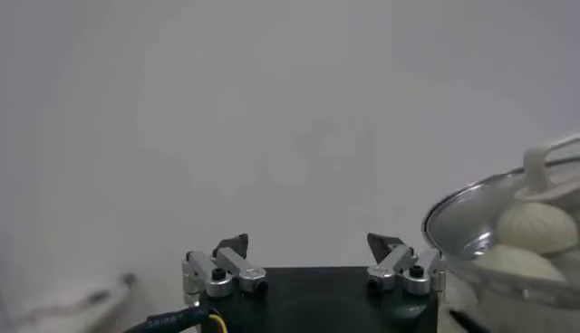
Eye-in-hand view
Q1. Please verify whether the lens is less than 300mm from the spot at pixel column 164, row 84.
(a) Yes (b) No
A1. b

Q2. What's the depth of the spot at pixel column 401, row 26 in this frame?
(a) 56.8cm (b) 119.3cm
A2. a

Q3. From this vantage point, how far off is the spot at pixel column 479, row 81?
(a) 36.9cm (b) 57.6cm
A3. b

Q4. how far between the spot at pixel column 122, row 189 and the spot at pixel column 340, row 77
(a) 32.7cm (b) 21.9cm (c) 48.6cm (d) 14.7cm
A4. c

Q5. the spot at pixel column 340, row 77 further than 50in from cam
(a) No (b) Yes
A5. a

